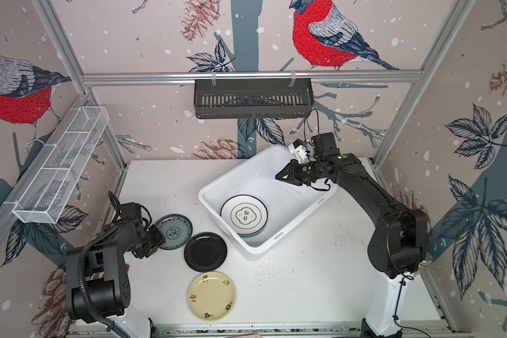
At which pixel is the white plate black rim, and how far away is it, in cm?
(247, 215), 102.3 cm
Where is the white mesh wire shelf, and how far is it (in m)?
(45, 199), 0.715 m
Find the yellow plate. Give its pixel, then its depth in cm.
(211, 295), 85.1 cm
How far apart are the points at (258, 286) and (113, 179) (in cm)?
82.0
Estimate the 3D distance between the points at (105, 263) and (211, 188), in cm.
51.3
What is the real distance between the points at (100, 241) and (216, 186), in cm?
48.6
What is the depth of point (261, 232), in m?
0.98
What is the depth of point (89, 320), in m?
0.48
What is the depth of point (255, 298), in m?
0.85
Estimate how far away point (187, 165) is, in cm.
124.4
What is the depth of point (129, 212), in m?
0.78
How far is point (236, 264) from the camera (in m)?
0.92
